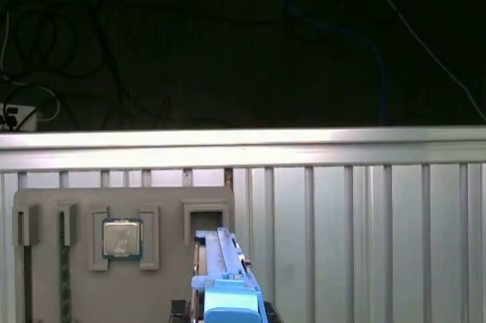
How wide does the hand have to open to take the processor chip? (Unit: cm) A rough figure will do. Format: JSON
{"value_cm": 3}
